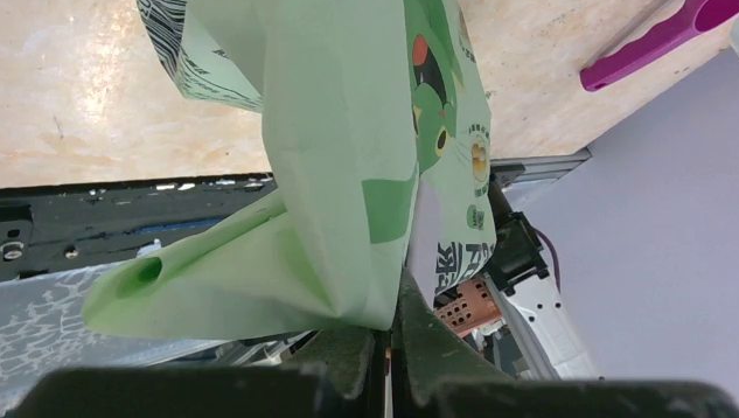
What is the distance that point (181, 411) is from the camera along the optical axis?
0.032 metres

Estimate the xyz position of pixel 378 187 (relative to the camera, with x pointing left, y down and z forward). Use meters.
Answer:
(-0.002, -0.005, 0.113)

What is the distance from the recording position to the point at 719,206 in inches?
29.01

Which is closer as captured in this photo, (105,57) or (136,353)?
(105,57)

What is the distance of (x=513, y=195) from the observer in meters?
0.904

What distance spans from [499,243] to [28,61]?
1.695 ft

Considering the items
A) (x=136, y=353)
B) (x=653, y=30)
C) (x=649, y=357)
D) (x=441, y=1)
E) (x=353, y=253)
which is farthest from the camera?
(x=649, y=357)

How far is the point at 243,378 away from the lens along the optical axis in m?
0.034

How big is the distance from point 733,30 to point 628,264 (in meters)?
0.796

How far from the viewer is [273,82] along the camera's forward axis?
10.2 centimetres

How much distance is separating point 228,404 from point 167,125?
306 millimetres

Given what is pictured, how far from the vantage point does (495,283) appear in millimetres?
621

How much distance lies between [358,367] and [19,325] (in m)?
0.507

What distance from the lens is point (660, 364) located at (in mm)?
824

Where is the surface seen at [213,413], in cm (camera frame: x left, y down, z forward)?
(1.0, 1.3, 3.2)

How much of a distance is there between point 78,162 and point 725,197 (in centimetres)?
82.6

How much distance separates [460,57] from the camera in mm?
232

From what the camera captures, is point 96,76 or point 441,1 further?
point 96,76

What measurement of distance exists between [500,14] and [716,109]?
1.860 feet

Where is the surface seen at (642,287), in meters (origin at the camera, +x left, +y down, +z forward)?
(-0.465, 0.134, 0.835)

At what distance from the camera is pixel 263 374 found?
3.3cm

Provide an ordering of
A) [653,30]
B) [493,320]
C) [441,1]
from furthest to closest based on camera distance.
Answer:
[493,320] → [653,30] → [441,1]

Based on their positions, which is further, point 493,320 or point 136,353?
point 493,320
